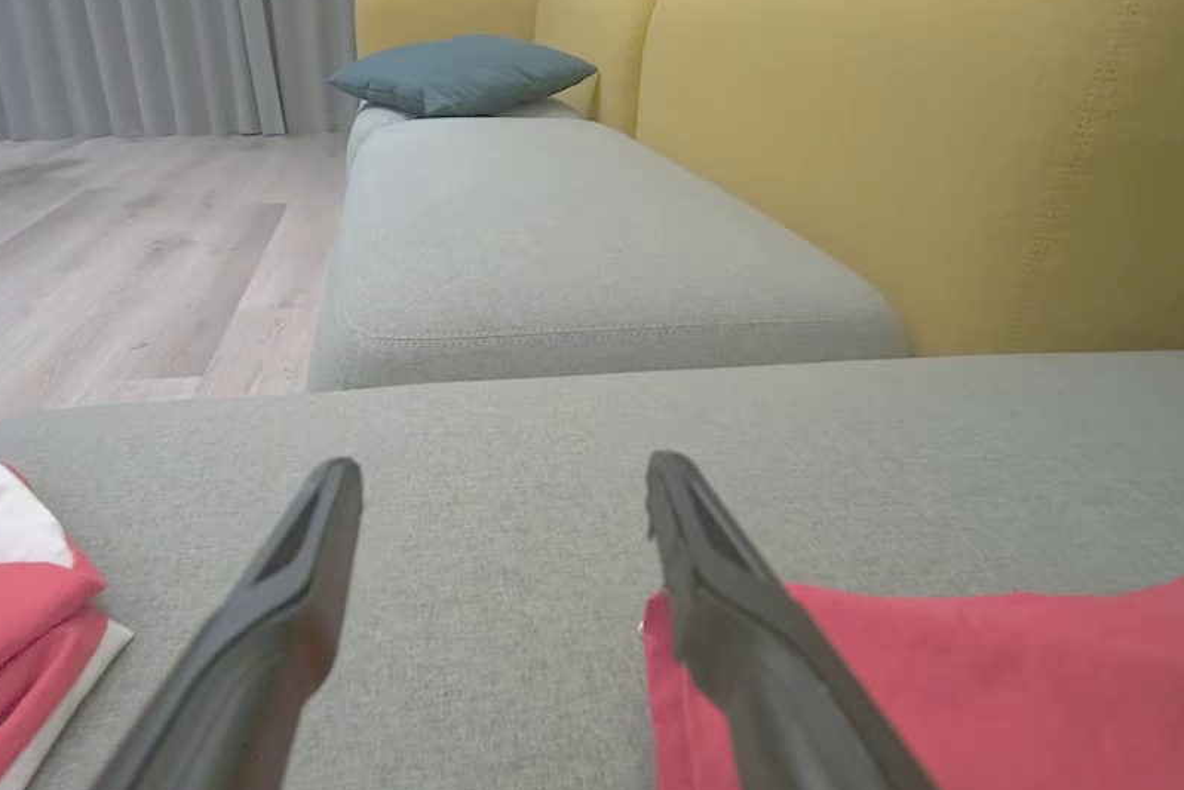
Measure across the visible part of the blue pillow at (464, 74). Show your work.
Real size ≈ 65.5 cm
Endpoints: (330, 79), (595, 71)
Size in the image = √((595 − 330)² + (79 − 71)²) = 265 px
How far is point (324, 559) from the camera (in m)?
0.085
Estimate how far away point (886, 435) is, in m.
0.383
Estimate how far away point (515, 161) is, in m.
1.095
